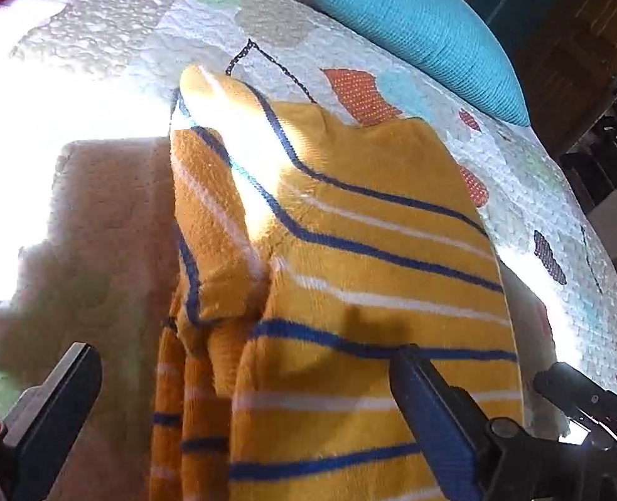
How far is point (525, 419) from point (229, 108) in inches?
12.12

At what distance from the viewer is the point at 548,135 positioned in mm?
2202

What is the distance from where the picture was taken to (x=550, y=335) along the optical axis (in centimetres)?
33.4

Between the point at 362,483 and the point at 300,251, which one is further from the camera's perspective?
the point at 300,251

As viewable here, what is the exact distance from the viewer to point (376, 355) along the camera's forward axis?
5.61 inches

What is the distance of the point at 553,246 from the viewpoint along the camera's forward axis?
0.45 meters

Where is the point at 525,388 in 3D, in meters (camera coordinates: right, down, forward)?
(0.184, 0.113, 0.270)

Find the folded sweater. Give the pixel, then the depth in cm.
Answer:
(338, 321), 13.9 cm

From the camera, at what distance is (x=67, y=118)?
0.639ft

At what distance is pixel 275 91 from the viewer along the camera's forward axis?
32.7cm

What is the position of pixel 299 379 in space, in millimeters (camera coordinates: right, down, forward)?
(-2, 42, 122)

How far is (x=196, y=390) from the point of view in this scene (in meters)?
0.13

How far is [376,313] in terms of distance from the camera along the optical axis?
0.15 meters

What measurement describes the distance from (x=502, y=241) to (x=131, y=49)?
39.4 cm

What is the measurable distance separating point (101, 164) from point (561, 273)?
512 mm

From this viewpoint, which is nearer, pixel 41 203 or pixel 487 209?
pixel 41 203

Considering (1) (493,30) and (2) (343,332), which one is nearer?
(2) (343,332)

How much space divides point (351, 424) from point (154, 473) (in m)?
0.07
